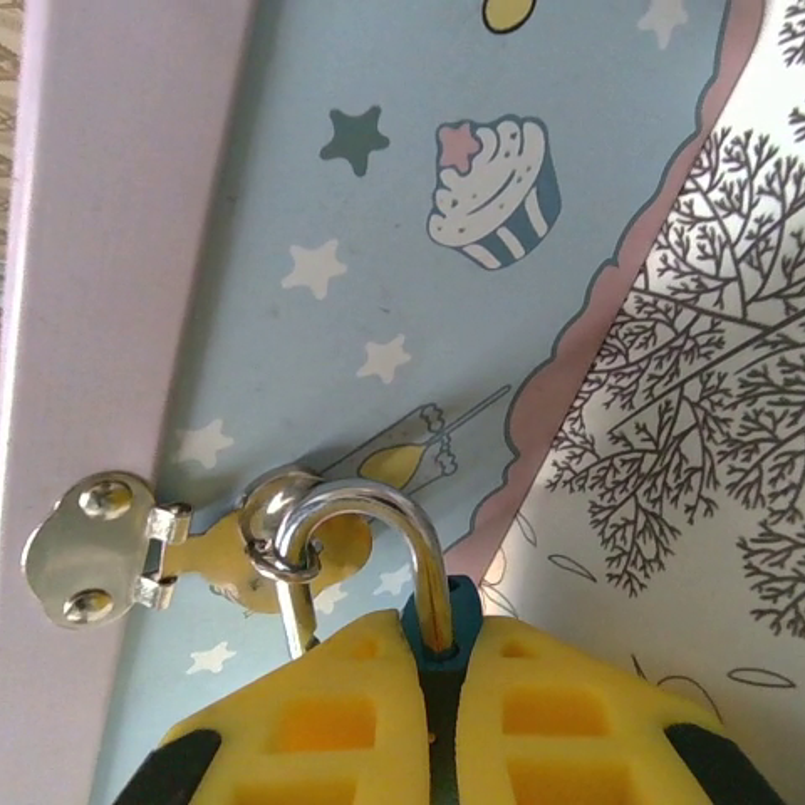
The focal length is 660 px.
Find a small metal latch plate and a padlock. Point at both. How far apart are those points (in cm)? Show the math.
Small metal latch plate: pixel (91, 566), depth ≈ 7.8 cm
Padlock: pixel (438, 703), depth ≈ 8.4 cm
Gap across the image ≈ 4.6 cm
Depth gap = 8.4 − 7.8 = 0.6 cm
Straight-line distance = √(gap across the image² + depth gap²) = √(4.6² + 0.6²) = 4.6 cm
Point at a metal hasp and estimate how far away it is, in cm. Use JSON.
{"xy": [297, 502], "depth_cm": 8.4}
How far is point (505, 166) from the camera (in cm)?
7.4
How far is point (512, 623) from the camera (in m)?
0.086
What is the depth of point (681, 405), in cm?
8.6
